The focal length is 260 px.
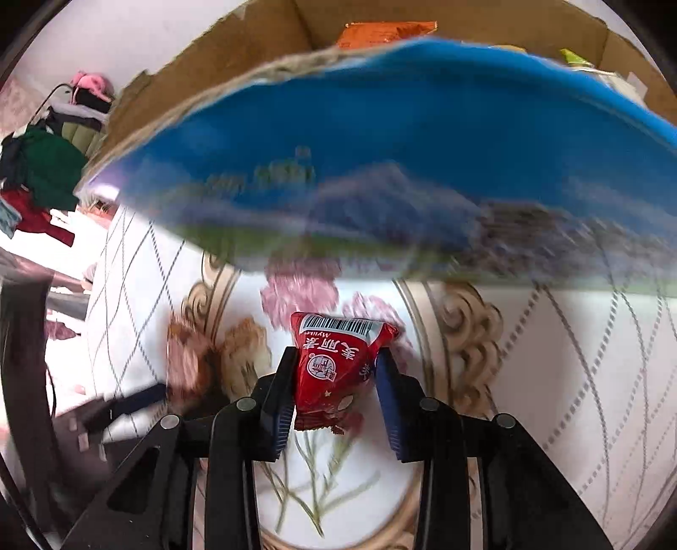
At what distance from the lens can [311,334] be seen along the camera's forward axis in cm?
11.8

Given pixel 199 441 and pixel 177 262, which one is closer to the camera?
pixel 199 441

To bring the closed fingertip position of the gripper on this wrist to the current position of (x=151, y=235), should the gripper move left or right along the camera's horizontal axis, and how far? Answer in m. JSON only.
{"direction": "left", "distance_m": 0.227}

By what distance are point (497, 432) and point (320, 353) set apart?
0.252ft

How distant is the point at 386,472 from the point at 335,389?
0.303ft

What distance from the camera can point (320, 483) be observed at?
146mm

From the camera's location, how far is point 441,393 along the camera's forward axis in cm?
13.2

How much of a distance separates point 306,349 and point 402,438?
60 mm

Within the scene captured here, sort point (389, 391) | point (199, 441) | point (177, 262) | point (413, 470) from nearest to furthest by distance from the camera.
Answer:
point (199, 441) → point (389, 391) → point (413, 470) → point (177, 262)

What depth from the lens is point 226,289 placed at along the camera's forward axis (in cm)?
19.5

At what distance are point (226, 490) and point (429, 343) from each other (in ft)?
0.417

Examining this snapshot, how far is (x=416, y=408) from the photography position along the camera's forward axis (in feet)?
0.247

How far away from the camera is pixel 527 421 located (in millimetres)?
112

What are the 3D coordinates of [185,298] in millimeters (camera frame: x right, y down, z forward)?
(-141, 16, 206)

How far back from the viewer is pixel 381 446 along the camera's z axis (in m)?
0.142

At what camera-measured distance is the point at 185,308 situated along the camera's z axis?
0.205 metres

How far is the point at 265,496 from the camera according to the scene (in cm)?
15.4

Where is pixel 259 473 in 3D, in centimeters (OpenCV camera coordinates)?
(-6.5, 15.0, 15.6)

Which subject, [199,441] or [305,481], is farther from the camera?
[305,481]

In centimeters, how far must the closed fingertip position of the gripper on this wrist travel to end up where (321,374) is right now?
2.7

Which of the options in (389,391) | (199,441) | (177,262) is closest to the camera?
(199,441)

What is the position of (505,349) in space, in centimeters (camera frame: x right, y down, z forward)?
(9.2, 3.9, 12.5)

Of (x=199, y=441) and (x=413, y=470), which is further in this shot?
(x=413, y=470)

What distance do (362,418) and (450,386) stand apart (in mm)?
58

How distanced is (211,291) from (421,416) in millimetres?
187

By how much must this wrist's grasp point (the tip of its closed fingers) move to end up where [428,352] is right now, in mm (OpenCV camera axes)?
(48, 4, 11)

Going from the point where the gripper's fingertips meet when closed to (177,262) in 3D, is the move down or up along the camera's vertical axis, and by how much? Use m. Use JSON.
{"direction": "up", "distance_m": 0.054}
